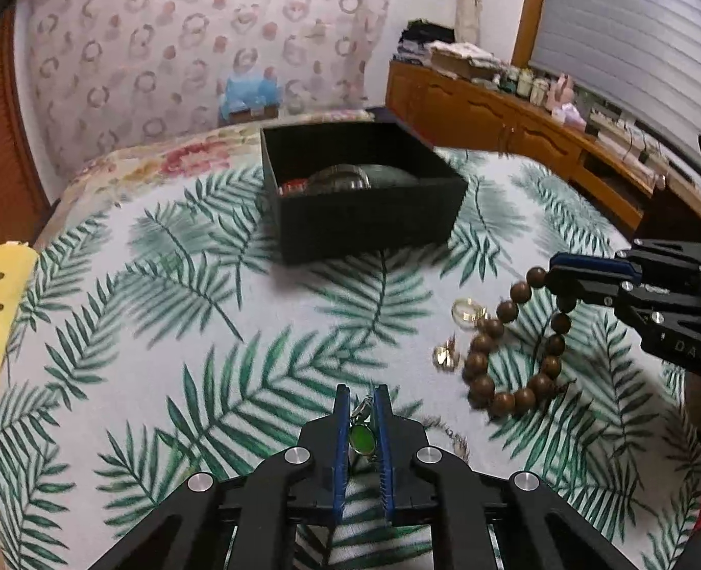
Prompt: How far into the scene is pixel (532, 204), counting from the camera?
Response: 30.6 cm

Prompt: How far into the scene is pixel (159, 325), counting from the camera?
Response: 16.7 cm

Prompt: How far into the scene is pixel (134, 403), counting from the camera?
Response: 13.2 cm

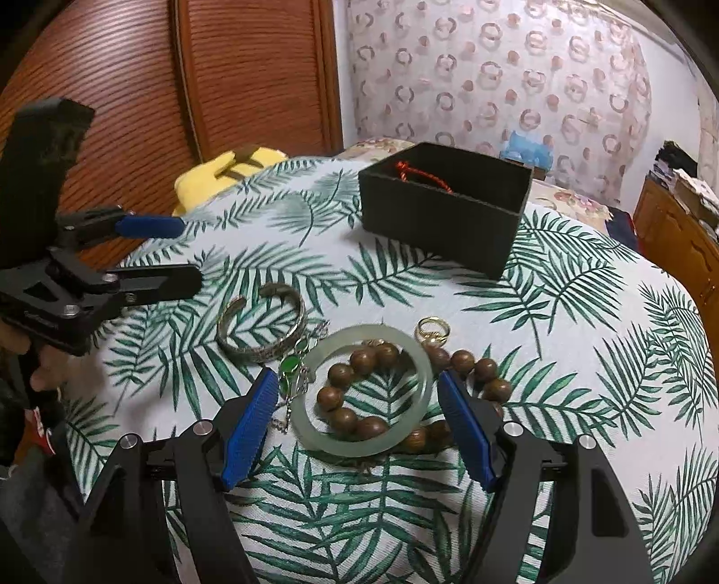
Prompt: How far into the scene is pixel (498, 135), counting from the camera?
Response: 151.8 cm

Prompt: How far into the scene is pixel (457, 492), counting from the camera?
Response: 9.9 cm

Prompt: How far into the scene is pixel (481, 517), counting from the camera?
Response: 8.8 cm

